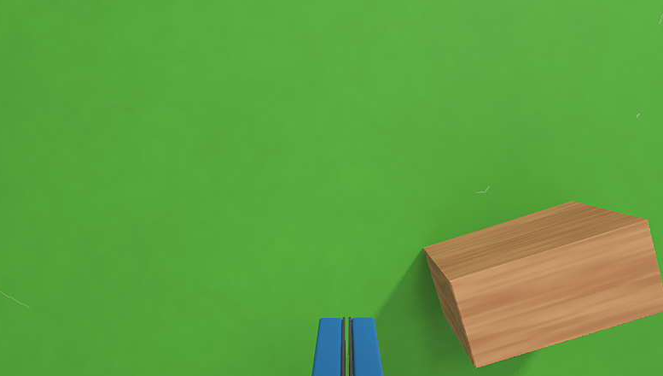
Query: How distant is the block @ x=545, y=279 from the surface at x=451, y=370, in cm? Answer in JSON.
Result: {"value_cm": 9.4}
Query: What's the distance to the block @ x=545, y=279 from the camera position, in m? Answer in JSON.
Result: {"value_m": 0.159}
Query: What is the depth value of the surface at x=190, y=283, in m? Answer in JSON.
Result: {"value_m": 0.219}
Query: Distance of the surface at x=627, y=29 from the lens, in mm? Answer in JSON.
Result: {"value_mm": 197}
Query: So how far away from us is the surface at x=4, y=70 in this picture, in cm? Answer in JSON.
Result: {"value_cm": 20.9}
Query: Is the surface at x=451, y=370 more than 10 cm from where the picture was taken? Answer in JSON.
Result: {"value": true}
